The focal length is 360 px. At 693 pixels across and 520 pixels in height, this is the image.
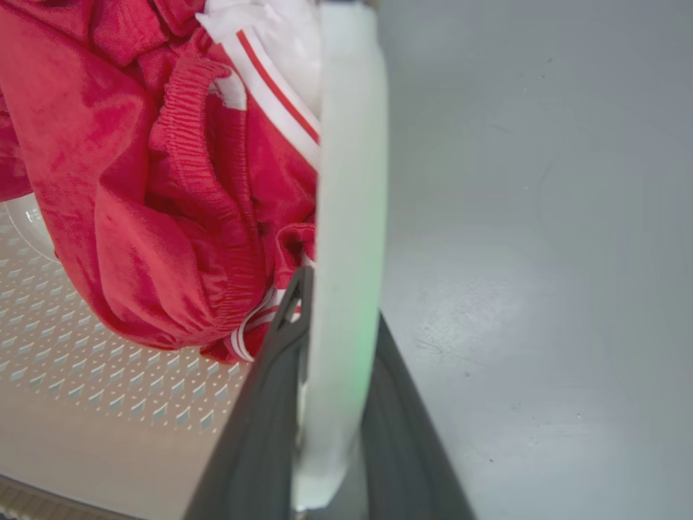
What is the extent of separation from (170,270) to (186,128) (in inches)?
2.74

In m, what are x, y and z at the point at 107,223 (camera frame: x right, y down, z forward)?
(-0.119, -0.018, 0.168)

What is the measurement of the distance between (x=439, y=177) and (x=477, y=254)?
56mm

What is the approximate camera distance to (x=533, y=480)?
29.6 cm

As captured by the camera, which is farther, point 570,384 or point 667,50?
point 570,384

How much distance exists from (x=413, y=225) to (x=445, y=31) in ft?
0.35

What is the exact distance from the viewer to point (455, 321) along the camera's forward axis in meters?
0.26

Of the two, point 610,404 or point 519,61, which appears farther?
point 610,404

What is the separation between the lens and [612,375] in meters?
0.25

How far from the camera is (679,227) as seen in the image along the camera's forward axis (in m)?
0.21

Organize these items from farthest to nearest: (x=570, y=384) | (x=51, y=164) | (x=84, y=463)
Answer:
(x=570, y=384), (x=51, y=164), (x=84, y=463)

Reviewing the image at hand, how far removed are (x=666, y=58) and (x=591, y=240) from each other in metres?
0.10

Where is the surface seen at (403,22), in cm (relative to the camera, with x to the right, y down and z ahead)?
(3.0, -12.6, 18.9)

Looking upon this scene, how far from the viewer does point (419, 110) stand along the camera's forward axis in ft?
0.67

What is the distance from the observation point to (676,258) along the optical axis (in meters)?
0.22

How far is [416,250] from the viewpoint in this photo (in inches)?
9.38

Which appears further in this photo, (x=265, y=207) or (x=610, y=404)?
(x=610, y=404)

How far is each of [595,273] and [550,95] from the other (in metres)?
0.11

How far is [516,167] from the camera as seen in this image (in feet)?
0.69

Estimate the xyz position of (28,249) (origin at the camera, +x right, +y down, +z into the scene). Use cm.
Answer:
(-23.6, -0.8, 24.5)

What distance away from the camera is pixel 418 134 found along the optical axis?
21.0 centimetres

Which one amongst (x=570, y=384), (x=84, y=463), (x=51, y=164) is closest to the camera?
(x=84, y=463)

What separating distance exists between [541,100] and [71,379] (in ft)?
0.99
